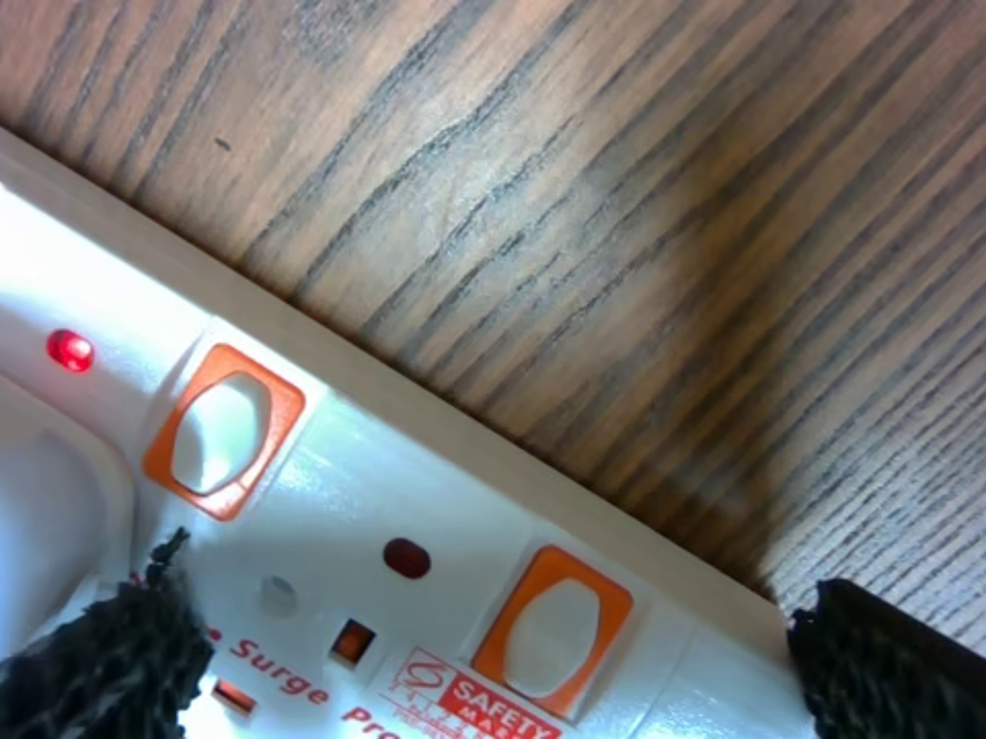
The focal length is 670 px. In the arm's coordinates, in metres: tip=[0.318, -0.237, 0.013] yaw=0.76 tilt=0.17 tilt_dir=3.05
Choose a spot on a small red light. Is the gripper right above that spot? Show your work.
Small red light: pixel (70, 349)
Spot straight below the gripper: (512, 611)
Gap right in the picture ≈ -0.060 m
Gap up in the picture ≈ 0.037 m
Picture right, in the arm's axes = (cos(yaw), sin(yaw)) = (cos(0.76), sin(0.76)) = (0.725, 0.689)
Picture up, in the arm's axes = (-sin(yaw), cos(yaw)) = (-0.689, 0.725)
Move = gap right × picture right + gap up × picture up = -0.060 × (0.725, 0.689) + 0.037 × (-0.689, 0.725) = (-0.069, -0.015) m
New position = tip + move = (0.318, -0.237) + (-0.069, -0.015) = (0.249, -0.252) m
Distance to move = √((-0.069)² + (-0.015)²) = 0.071 m
Lined up (within 0.02 m)? 0.071 ≥ 0.02, so no
